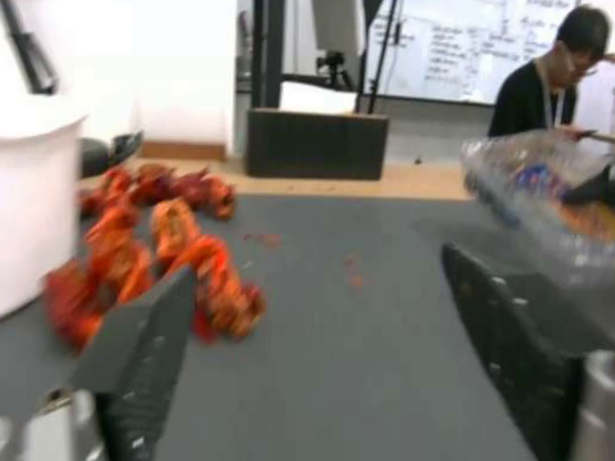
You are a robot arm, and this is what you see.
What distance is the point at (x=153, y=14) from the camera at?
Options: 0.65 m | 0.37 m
0.65 m
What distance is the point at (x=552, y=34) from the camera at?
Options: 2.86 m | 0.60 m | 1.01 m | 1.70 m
2.86 m
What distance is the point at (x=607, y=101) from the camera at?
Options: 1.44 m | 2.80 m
2.80 m
